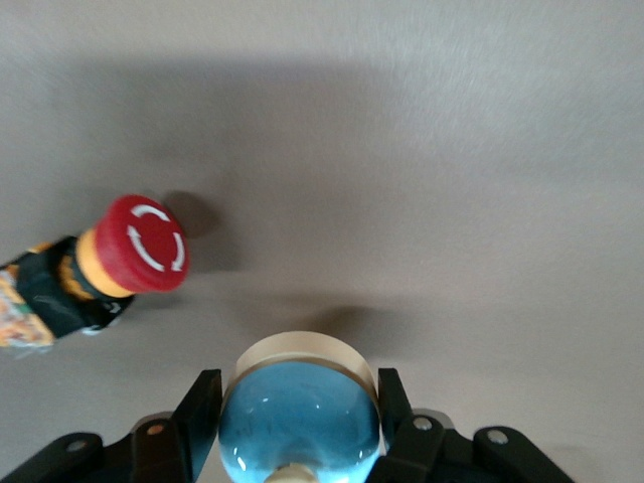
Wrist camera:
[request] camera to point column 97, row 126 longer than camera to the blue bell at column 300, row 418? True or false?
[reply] True.
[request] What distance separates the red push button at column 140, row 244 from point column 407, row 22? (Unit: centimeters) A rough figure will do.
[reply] Approximately 12 cm.
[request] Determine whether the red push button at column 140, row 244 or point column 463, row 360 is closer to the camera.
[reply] The red push button at column 140, row 244.
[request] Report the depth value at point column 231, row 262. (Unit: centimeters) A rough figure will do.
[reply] Approximately 17 cm.
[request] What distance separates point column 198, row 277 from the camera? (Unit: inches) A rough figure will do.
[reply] Approximately 7 in.
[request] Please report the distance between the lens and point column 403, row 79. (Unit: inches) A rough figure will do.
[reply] Approximately 6 in.
